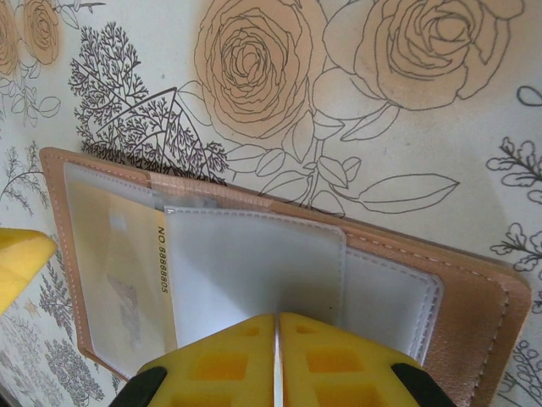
The card holder located at (474, 296) should sit in the middle of the final image. Trimming is not allowed, only adding canvas: which side, left or right?

right

For someone looking through this camera's viewfinder, is the card holder located at (474, 296) on their right or left?

right

